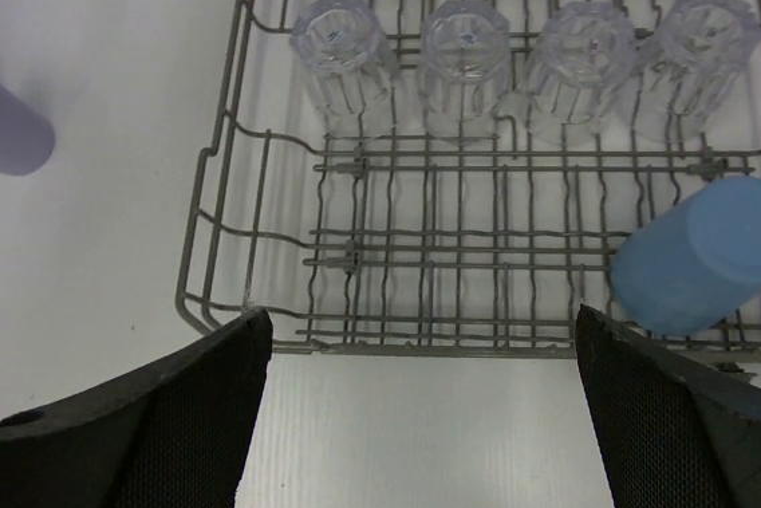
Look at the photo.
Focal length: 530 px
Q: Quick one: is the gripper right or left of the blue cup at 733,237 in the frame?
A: Left.
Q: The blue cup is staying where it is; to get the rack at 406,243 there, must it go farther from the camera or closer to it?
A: Closer.
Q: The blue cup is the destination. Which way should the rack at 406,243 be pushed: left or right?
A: Right.
